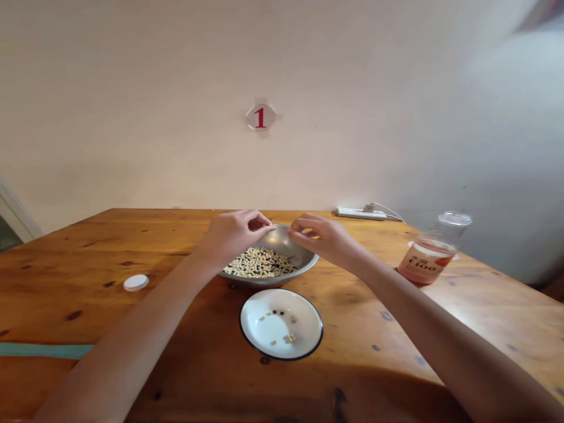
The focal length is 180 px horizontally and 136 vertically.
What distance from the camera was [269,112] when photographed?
606 mm

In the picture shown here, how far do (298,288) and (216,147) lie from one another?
618 mm

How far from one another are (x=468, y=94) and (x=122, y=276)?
1188 mm

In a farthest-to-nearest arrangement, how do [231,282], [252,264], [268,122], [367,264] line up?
[268,122] → [252,264] → [231,282] → [367,264]

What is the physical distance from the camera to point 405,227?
0.715 meters

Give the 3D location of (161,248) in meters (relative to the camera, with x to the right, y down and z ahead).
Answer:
(-0.322, 0.130, 0.450)

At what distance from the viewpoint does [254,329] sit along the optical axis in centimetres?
26.1

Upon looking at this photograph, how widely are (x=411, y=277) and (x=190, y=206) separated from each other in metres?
0.744

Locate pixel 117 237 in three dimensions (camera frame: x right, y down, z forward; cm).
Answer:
(-47.9, 10.2, 47.3)

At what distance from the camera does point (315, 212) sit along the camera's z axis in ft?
2.639

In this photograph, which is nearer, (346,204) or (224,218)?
(224,218)

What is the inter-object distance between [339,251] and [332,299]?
200 mm

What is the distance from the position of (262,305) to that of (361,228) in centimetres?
50.8

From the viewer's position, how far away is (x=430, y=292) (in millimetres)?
400

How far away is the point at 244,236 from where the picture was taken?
23.1cm

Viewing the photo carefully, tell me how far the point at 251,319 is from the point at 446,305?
345 mm

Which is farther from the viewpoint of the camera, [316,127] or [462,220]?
[316,127]

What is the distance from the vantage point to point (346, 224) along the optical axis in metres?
0.718

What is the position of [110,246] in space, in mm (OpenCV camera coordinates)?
(-456, 125, 428)

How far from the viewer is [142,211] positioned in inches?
25.97

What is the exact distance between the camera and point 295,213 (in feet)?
2.462

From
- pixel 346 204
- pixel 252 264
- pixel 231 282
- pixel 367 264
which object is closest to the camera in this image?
pixel 367 264

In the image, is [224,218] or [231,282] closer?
[224,218]
